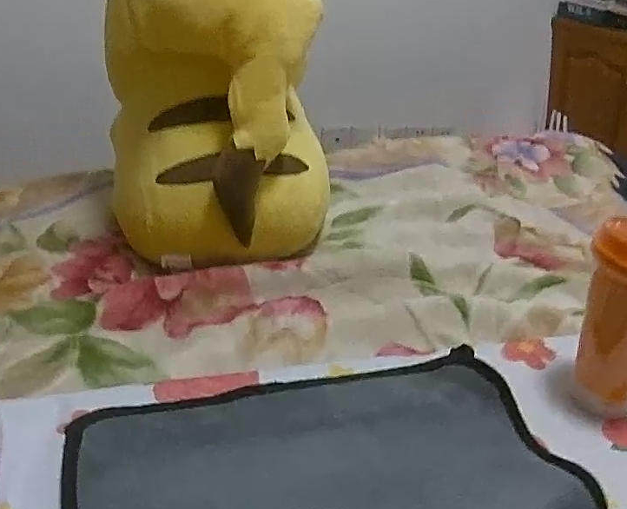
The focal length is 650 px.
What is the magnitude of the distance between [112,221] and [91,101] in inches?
35.67

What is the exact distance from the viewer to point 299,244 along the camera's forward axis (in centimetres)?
68.4

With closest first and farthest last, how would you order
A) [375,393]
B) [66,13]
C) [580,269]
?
[375,393]
[580,269]
[66,13]

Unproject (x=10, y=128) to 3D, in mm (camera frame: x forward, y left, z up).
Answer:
(1481, 736, 341)

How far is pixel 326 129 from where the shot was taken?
1.788m

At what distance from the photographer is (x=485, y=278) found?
2.247ft

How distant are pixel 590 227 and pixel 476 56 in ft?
3.687

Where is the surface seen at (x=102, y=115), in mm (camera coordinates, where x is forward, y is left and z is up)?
(1552, 515, 366)

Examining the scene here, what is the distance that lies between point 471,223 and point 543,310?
21.5cm

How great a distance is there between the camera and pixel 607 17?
164.9 cm

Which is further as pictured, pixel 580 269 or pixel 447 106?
pixel 447 106

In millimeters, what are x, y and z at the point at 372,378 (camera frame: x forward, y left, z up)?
(461, -44, -88)

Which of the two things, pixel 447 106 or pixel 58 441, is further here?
pixel 447 106

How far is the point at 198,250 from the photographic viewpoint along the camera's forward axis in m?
0.645

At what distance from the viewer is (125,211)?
67.0cm

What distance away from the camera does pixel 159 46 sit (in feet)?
1.949

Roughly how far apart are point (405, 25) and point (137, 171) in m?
1.299

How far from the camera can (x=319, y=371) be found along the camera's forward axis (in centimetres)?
48.2

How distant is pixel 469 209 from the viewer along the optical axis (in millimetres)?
859

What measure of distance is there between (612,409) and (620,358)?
45 millimetres

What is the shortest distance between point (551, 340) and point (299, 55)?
1.146 ft

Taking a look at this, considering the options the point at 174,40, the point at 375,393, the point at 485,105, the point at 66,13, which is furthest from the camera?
the point at 485,105

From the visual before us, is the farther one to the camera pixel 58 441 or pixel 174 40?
pixel 174 40
